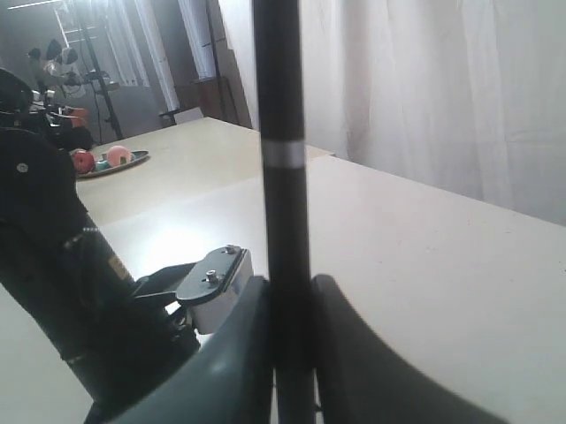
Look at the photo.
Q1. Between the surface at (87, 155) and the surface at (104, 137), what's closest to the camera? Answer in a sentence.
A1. For the surface at (87, 155) versus the surface at (104, 137), closer to the camera is the surface at (87, 155).

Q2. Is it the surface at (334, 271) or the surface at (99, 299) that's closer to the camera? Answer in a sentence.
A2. Between the surface at (334, 271) and the surface at (99, 299), the one closer to the camera is the surface at (99, 299).

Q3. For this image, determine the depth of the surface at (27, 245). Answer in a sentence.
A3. From the lens, the surface at (27, 245) is about 24.8 centimeters away.

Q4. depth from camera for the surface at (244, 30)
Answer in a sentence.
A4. In camera coordinates, the surface at (244, 30) has a depth of 192.5 centimeters.

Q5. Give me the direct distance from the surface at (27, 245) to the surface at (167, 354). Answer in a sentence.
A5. The surface at (167, 354) lies at a distance from the surface at (27, 245) of about 10.7 centimeters.

